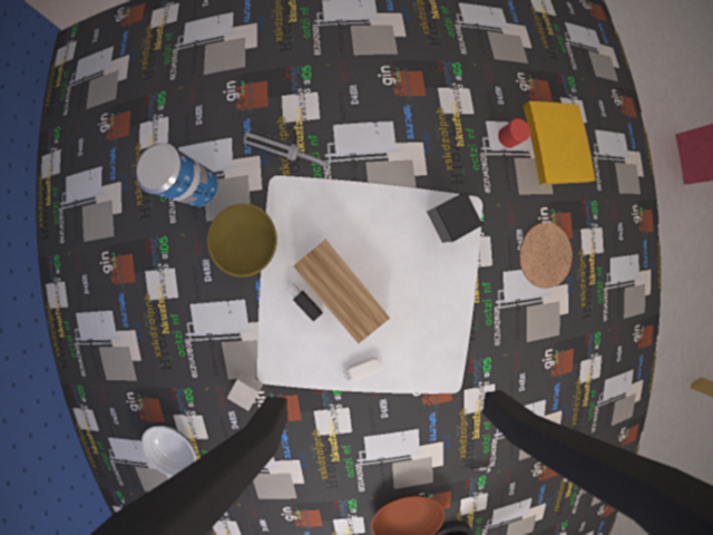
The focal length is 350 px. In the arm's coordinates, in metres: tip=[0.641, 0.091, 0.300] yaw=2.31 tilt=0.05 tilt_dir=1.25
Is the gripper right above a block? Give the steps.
Block: pixel (341, 291)
Where the gripper would land: (352, 302)
Offset right in the image: about -0.013 m
Offset up in the image: about 0.014 m
Image right, in the arm's axes = (cos(yaw), sin(yaw)) = (cos(2.31), sin(2.31)) = (-0.674, 0.739)
Image up, in the arm's axes = (-sin(yaw), cos(yaw)) = (-0.739, -0.674)
Move = offset right * image right + offset up * image up = -0.013 * (-0.674, 0.739) + 0.014 * (-0.739, -0.674) = (-0.002, -0.019) m
Target = tip + move = (0.641, 0.091) + (-0.002, -0.019) = (0.639, 0.072) m
Length of the move = sqrt((-0.002)^2 + (-0.019)^2) = 0.019 m
Lined up (within 0.02 m)? 0.019 < 0.02, so yes
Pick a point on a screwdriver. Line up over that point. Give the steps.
Screwdriver: pixel (277, 147)
Where the gripper would land: (352, 302)
Offset right in the image: about -0.095 m
Offset up in the image: about 0.192 m
Image right, in the arm's axes = (cos(yaw), sin(yaw)) = (cos(2.31), sin(2.31)) = (-0.674, 0.739)
Image up, in the arm's axes = (-sin(yaw), cos(yaw)) = (-0.739, -0.674)
Move = offset right * image right + offset up * image up = -0.095 * (-0.674, 0.739) + 0.192 * (-0.739, -0.674) = (-0.078, -0.200) m
Target = tip + move = (0.641, 0.091) + (-0.078, -0.200) = (0.563, -0.109) m
Length of the move = sqrt((-0.078)^2 + (-0.200)^2) = 0.215 m
Lined up before the move (within 0.02 m)? 0.215 >= 0.02, so no
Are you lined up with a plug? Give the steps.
Plug: pixel (304, 302)
Where the gripper would land: (352, 302)
Offset right in the image: about -0.059 m
Offset up in the image: about -0.002 m
Image right, in the arm's axes = (cos(yaw), sin(yaw)) = (cos(2.31), sin(2.31)) = (-0.674, 0.739)
Image up, in the arm's axes = (-sin(yaw), cos(yaw)) = (-0.739, -0.674)
Move = offset right * image right + offset up * image up = -0.059 * (-0.674, 0.739) + (-0.002) * (-0.739, -0.674) = (0.041, -0.042) m
Target = tip + move = (0.641, 0.091) + (0.041, -0.042) = (0.682, 0.049) m
Length of the move = sqrt(0.041^2 + (-0.042)^2) = 0.059 m
Lined up (within 0.02 m)? 0.059 >= 0.02, so no
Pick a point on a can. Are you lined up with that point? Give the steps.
Can: pixel (175, 175)
Where the gripper would land: (352, 302)
Offset right in the image: about -0.180 m
Offset up in the image: about 0.137 m
Image right, in the arm's axes = (cos(yaw), sin(yaw)) = (cos(2.31), sin(2.31)) = (-0.674, 0.739)
Image up, in the arm's axes = (-sin(yaw), cos(yaw)) = (-0.739, -0.674)
Move = offset right * image right + offset up * image up = -0.180 * (-0.674, 0.739) + 0.137 * (-0.739, -0.674) = (0.020, -0.225) m
Target = tip + move = (0.641, 0.091) + (0.020, -0.225) = (0.661, -0.134) m
Length of the move = sqrt(0.020^2 + (-0.225)^2) = 0.226 m
Lined up (within 0.02 m)? 0.226 >= 0.02, so no
